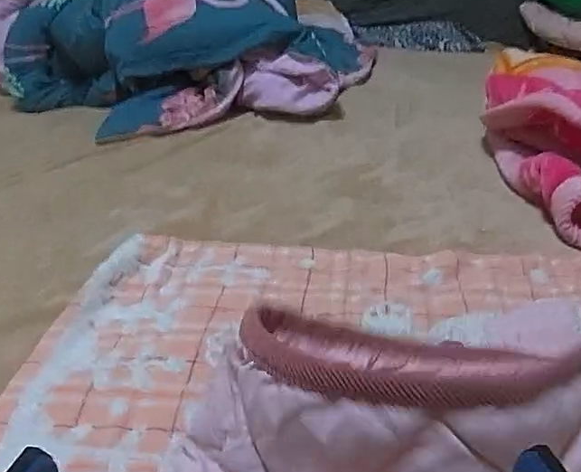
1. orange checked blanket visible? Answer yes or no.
yes
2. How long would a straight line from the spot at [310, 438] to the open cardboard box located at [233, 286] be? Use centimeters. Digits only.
not visible
